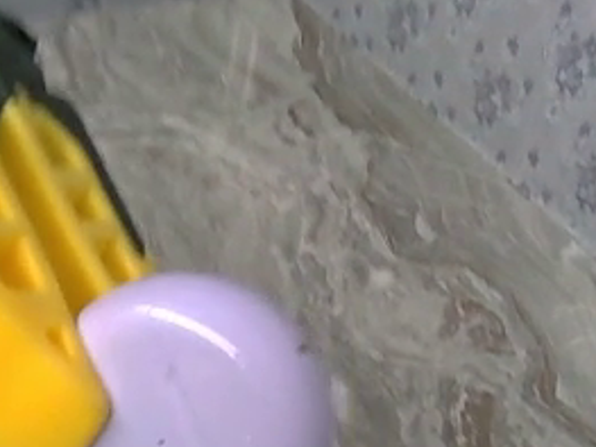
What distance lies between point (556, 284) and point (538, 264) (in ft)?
0.071

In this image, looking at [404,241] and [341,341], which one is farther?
[404,241]

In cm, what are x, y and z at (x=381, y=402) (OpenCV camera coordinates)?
(4.9, 10.5, 51.0)

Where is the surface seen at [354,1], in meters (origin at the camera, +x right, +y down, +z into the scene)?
(0.051, -0.200, 0.843)

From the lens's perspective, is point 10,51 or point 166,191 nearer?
point 10,51

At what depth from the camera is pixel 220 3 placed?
0.838 m

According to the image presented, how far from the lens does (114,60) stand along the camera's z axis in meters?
0.730

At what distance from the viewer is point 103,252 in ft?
0.550

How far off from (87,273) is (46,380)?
0.030 m

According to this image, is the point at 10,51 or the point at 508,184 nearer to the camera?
the point at 10,51

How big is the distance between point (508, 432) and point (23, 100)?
41.5 centimetres

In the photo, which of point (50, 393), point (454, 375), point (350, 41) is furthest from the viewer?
point (350, 41)

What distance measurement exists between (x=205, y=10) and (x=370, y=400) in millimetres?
445

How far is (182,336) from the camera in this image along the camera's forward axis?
13.5cm

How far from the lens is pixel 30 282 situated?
0.139 metres

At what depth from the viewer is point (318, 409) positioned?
5.40 inches

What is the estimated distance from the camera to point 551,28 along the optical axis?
0.675m

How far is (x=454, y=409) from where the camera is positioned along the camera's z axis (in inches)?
20.39

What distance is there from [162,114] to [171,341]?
1.858 ft

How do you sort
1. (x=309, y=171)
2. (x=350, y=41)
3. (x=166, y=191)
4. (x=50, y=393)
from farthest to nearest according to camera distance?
(x=350, y=41) > (x=309, y=171) > (x=166, y=191) > (x=50, y=393)

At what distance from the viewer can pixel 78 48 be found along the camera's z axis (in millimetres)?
731

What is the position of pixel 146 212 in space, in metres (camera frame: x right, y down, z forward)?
(-0.102, -0.007, 0.597)

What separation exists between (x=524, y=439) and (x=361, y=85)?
367 millimetres
